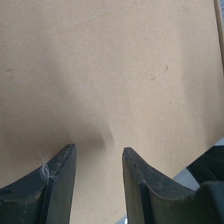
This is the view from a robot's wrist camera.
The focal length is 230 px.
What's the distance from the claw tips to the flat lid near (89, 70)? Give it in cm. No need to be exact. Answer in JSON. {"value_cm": 5}
